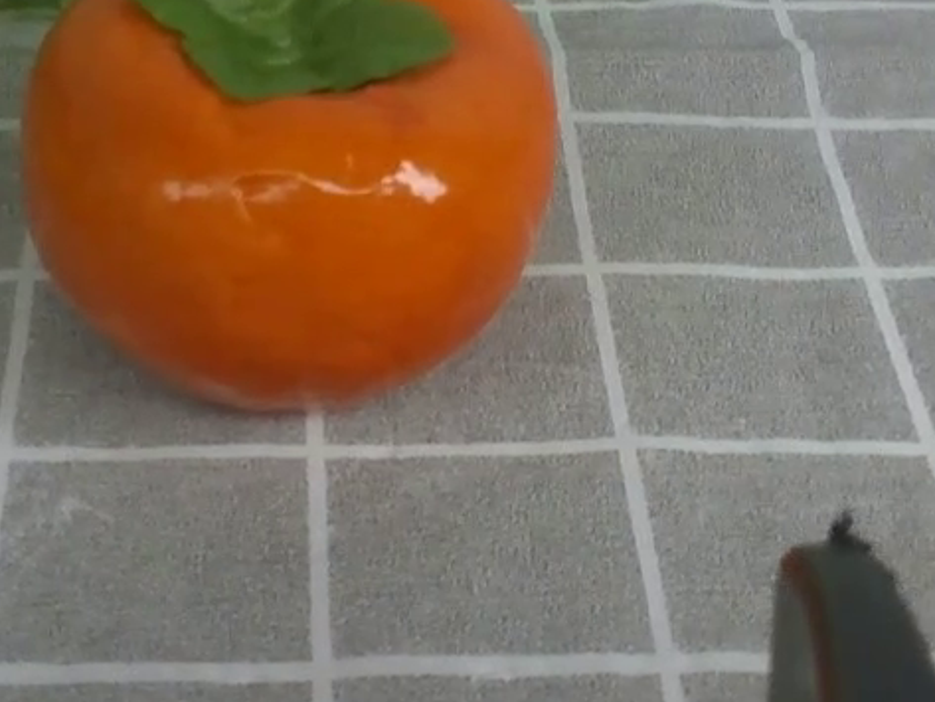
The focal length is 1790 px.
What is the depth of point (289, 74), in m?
0.251
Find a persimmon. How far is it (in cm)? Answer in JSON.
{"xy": [287, 125], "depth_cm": 24.5}
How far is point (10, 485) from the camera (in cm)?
26.9
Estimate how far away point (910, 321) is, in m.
0.298
